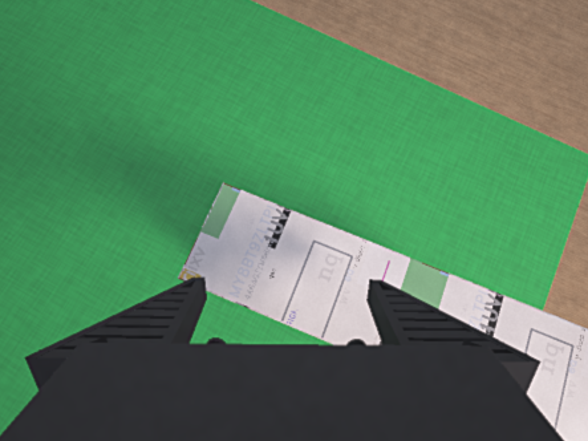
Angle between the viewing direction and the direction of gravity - 13 degrees
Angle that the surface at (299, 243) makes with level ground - 0 degrees
